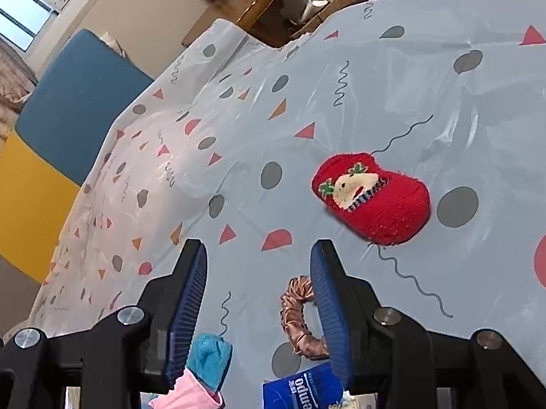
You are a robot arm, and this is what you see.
### Please check if the red knitted sock's width goes beyond 10 centimetres.
Nope

### Measure how far the pink cloth at (188, 399) and the patterned tablecloth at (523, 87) are from each other.
About 37.1 centimetres

### Between the blue tissue pack and the patterned tablecloth, what's closest to the camera?
The blue tissue pack

### Looking at this photo, what's the depth of the brown satin scrunchie?
About 24.4 centimetres

### What's the straight distance from the brown satin scrunchie at (298, 319) over to the blue tissue pack at (311, 408)?
About 7.9 centimetres

